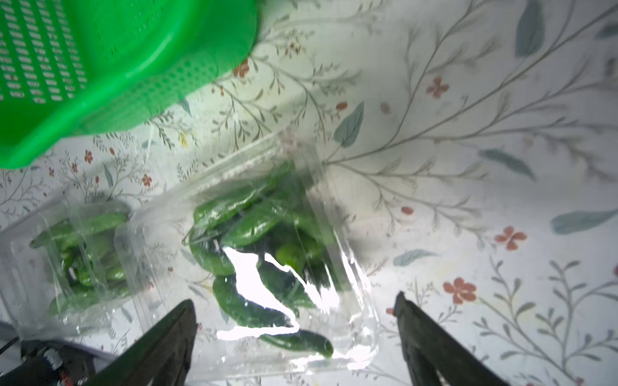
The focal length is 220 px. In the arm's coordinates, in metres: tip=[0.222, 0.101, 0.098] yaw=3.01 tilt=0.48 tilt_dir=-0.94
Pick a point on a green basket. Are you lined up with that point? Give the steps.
Green basket: pixel (99, 62)
Spot straight below the gripper: (338, 240)
Error right in the image ≈ -0.271 m
Error up in the image ≈ 0.164 m
Image right, in the arm's axes = (cos(yaw), sin(yaw)) = (cos(3.01), sin(3.01)) = (-0.991, 0.131)
Image up, in the arm's axes = (-sin(yaw), cos(yaw)) = (-0.131, -0.991)
Move = error right × image right + error up × image up = -0.271 × (-0.991, 0.131) + 0.164 × (-0.131, -0.991) = (0.247, -0.198) m
New position = tip + move = (0.222, 0.101) + (0.247, -0.198) = (0.469, -0.097) m
Distance to move = √(0.247² + (-0.198)²) = 0.317 m
Lined up (within 0.02 m)? 0.317 ≥ 0.02, so no
